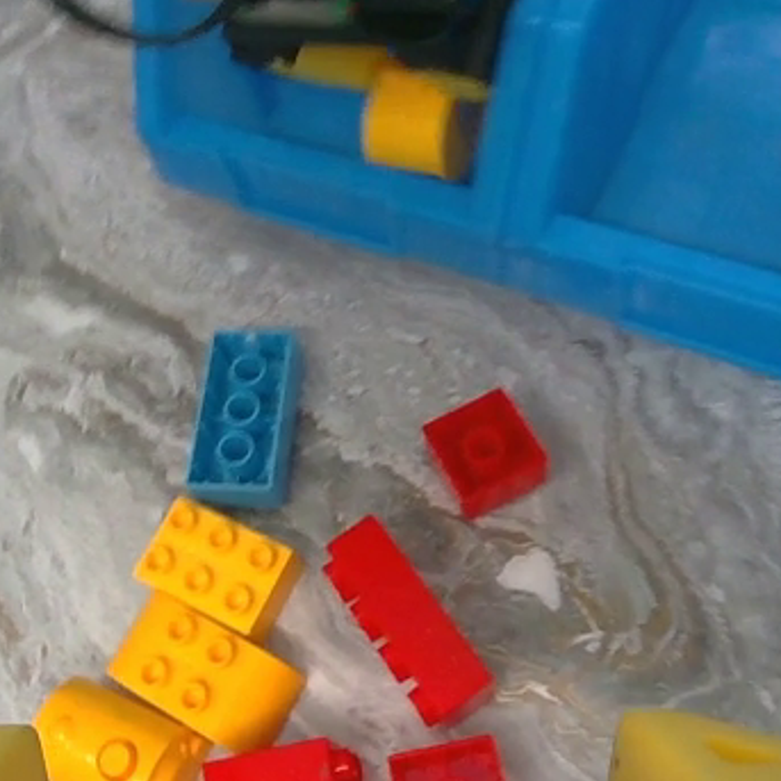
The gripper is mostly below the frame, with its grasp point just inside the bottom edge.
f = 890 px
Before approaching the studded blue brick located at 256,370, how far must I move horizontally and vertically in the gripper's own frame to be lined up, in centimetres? Go 2.3 cm to the left and 5.2 cm down.
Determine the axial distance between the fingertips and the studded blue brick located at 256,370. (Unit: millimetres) Something like 240 mm.
